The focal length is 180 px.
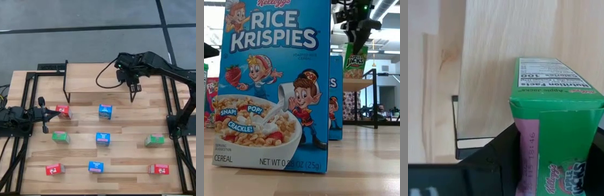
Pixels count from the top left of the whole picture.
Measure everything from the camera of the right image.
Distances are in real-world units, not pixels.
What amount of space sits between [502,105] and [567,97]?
0.428 ft

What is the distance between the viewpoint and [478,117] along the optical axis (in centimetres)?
18.9

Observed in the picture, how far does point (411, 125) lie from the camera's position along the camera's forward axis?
320 millimetres

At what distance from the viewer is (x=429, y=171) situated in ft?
0.122

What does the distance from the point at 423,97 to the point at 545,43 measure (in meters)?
0.225

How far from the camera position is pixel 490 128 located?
196 mm

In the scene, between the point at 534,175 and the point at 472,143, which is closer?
the point at 534,175

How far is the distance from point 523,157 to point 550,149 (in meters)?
0.013

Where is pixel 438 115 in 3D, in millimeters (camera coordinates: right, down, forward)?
(-117, 31, 327)

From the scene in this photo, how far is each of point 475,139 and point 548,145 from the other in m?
0.135

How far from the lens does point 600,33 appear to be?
0.202 m

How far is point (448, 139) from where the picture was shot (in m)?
0.346

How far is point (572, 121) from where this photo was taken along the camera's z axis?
0.066 meters

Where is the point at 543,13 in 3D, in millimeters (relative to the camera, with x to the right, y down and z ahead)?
(39, -86, 176)

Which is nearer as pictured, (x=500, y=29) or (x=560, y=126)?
(x=560, y=126)

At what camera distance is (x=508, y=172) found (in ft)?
0.224

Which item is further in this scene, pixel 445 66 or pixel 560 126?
pixel 445 66

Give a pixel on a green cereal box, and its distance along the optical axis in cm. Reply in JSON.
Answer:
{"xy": [557, 111], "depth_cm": 6.6}
